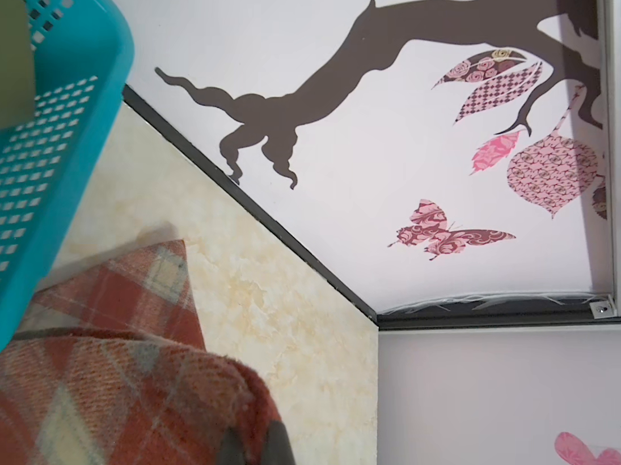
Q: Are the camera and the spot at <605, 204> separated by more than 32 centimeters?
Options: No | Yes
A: Yes
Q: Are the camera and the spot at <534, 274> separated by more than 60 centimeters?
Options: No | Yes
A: Yes
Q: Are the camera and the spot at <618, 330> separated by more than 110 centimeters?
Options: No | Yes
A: No
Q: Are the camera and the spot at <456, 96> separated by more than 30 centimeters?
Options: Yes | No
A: Yes
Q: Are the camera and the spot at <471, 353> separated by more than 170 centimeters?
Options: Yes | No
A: No
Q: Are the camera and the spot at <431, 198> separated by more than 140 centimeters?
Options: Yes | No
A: No
